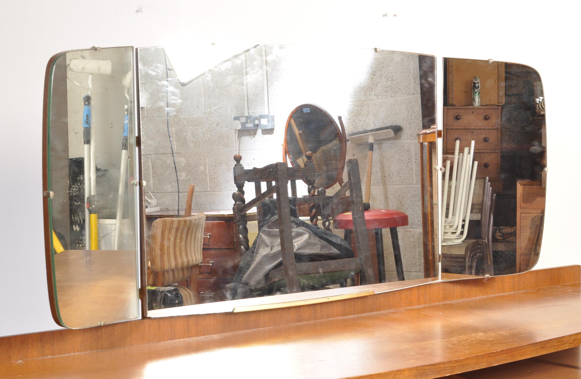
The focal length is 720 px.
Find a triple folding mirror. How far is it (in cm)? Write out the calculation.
Position in the image: (280, 177)
Edge pixels: (47, 191), (542, 160)
Size in the image = sqrt((542 - 47)^2 + (191 - 160)^2) = 496 px
Actual size: about 103.8 cm
Depth = focal length * actual size / size in the image = 720 * 103.8 / 496 = 150.7 cm
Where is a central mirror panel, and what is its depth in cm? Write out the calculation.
Position in the image: (286, 175)
Edge pixels: (145, 193), (435, 152)
Size in the image = sqrt((435 - 145)^2 + (193 - 152)^2) = 293 px
Actual size: about 61.7 cm
Depth = focal length * actual size / size in the image = 720 * 61.7 / 293 = 151.6 cm
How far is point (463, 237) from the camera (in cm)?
171.7
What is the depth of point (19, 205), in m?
1.473
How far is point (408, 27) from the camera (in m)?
1.754
